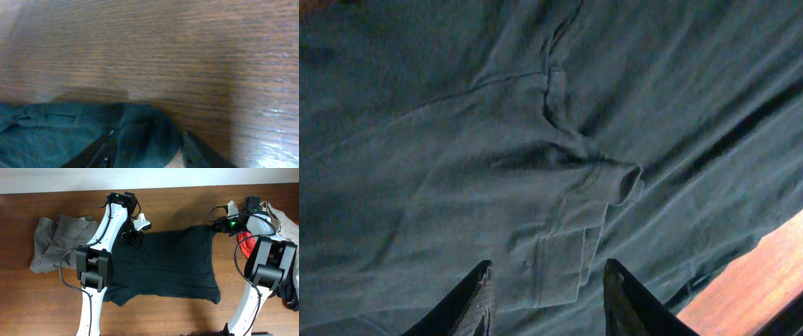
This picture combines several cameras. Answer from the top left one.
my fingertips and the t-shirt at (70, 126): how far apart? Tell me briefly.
8.1 centimetres, roughly.
